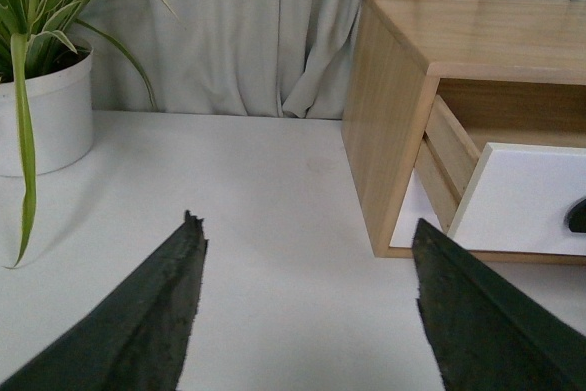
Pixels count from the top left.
Which is closer to the hand's fingertips, the potted spider plant near (18, 100) or the drawer near (531, 201)?
The drawer
